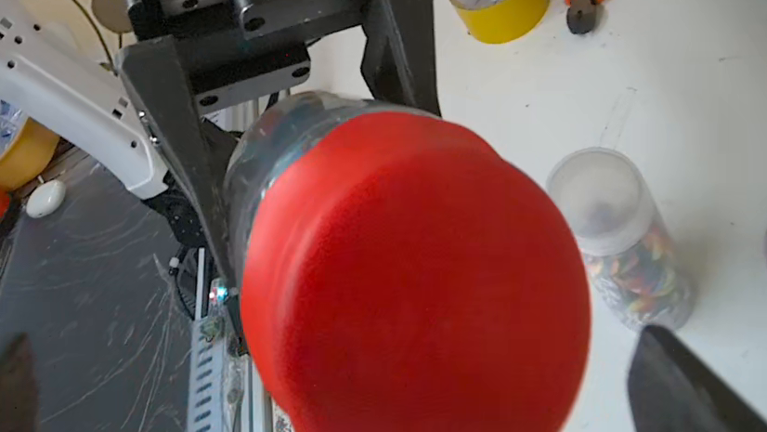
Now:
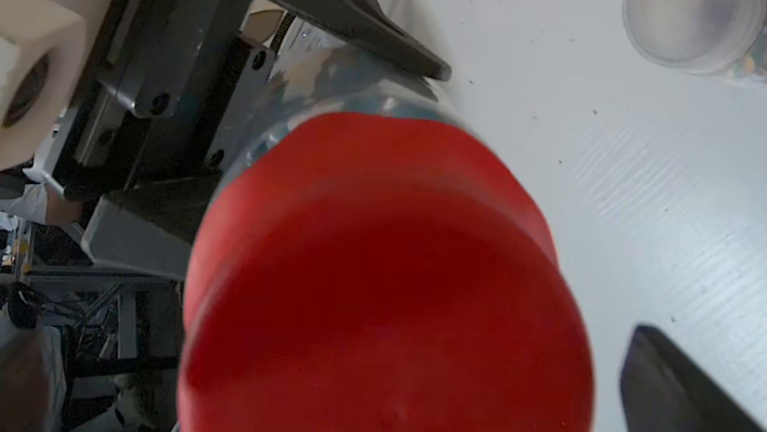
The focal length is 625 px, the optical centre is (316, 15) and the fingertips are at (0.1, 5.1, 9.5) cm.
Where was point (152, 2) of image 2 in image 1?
out of view
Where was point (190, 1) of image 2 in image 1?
out of view
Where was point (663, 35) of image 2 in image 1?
[568, 215]
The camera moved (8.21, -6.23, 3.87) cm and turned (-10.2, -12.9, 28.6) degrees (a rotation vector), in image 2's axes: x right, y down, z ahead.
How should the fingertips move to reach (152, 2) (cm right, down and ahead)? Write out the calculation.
In image 1: out of view, so can't triangulate
Depth by eye: about 19.4 cm
Right of the camera = (x - centre x) * depth / focal length = (152 - 316) * 19.4 / 625 = -5.1 cm
Down from the camera = (y - centre y) * depth / focal length = (2 - 15) * 19.4 / 625 = -0.4 cm
From the fingertips = (right, down, depth) - fingertips = (-5.1, -0.4, 19.4) - (0.1, 5.1, 9.5) = (-5.2, -5.5, 9.9) cm
Between the fingers? no
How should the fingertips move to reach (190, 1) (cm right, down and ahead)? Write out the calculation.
In image 1: out of view, so can't triangulate
Depth by eye: about 19.4 cm
Right of the camera = (x - centre x) * depth / focal length = (190 - 316) * 19.4 / 625 = -3.9 cm
Down from the camera = (y - centre y) * depth / focal length = (1 - 15) * 19.4 / 625 = -0.4 cm
From the fingertips = (right, down, depth) - fingertips = (-3.9, -0.4, 19.4) - (0.1, 5.1, 9.5) = (-4.0, -5.5, 9.9) cm
Between the fingers? no
